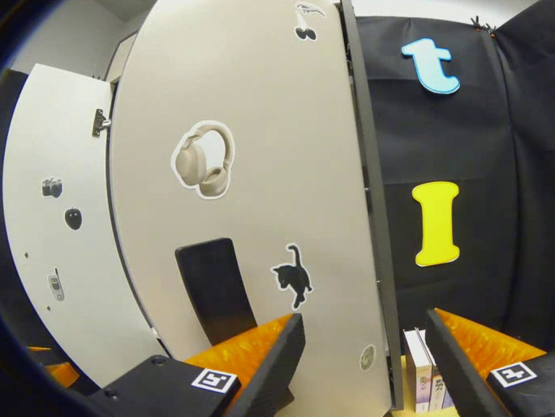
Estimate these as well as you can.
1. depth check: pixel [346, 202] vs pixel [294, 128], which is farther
Pixel [346, 202].
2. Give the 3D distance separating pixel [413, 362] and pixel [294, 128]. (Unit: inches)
20.8 inches.
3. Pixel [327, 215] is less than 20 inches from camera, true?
Yes.
